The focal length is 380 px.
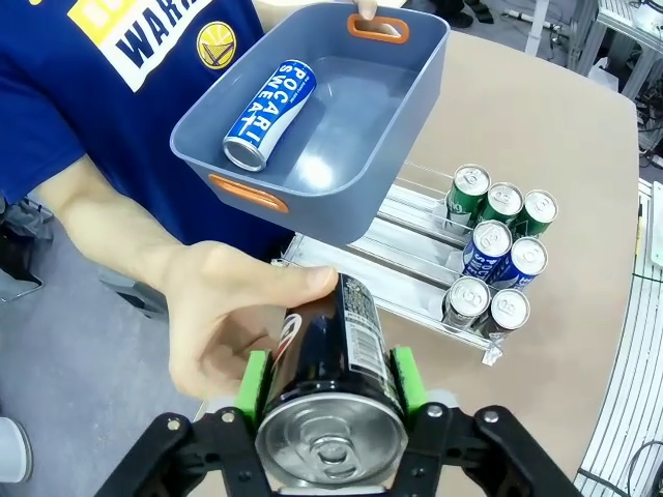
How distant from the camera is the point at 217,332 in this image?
219mm

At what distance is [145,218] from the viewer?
30.7cm

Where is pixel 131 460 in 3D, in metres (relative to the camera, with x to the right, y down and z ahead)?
(-0.054, 0.056, 0.078)

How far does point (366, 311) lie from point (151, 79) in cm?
35.3

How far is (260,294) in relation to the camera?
188 millimetres

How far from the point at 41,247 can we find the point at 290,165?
7.534 feet

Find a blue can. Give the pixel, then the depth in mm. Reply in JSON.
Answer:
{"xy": [270, 115], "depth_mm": 361}

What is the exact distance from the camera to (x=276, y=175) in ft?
1.291

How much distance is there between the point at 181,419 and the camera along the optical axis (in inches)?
3.82

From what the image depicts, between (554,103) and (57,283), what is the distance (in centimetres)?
237.1

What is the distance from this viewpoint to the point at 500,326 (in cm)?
42.3

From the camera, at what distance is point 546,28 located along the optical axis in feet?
6.734

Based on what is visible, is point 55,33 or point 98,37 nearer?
point 55,33

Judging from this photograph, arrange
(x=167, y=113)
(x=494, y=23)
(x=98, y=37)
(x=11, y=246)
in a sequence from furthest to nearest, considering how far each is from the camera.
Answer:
(x=494, y=23), (x=11, y=246), (x=167, y=113), (x=98, y=37)

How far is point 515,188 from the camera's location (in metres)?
0.470

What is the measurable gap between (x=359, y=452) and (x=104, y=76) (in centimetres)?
39.2

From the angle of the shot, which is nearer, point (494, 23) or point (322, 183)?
point (322, 183)

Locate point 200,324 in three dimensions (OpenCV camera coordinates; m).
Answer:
(-0.073, 0.041, 0.195)
